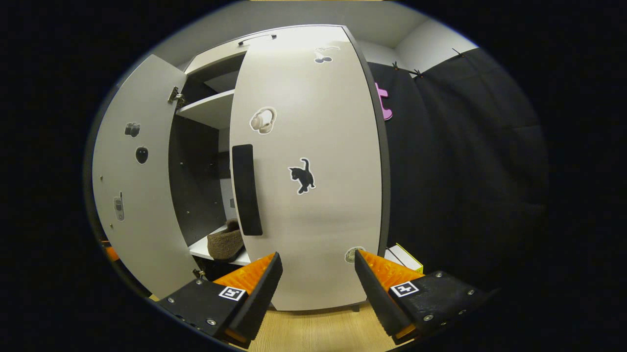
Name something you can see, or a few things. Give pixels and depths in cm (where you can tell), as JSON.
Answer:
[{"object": "long dark handle", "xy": [246, 189], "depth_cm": 19.3}, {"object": "cat sticker", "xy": [302, 176], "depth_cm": 22.9}, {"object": "tabletop", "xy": [318, 332]}, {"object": "brown shoe", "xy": [225, 243]}]

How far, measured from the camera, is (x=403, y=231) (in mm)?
841

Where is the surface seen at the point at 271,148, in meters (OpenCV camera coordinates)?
(-0.065, -0.053, 0.223)

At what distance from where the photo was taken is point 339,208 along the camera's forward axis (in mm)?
237

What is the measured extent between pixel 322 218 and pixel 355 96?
0.240 metres

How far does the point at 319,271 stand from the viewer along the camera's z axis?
244 mm

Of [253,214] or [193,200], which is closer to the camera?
[253,214]

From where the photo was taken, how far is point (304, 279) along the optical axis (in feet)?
0.799

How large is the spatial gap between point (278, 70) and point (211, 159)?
0.478 metres

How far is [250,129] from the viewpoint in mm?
219

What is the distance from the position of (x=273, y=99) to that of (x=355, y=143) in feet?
0.523

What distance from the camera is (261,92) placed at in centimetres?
21.8

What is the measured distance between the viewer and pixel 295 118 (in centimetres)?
22.4

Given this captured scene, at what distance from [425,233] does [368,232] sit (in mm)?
936

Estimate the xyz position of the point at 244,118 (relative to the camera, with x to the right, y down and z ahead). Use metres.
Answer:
(-0.113, -0.113, 0.217)

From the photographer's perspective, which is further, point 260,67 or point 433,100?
point 433,100

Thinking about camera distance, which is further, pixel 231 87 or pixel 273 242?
pixel 231 87

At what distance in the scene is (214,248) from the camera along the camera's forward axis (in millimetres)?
279
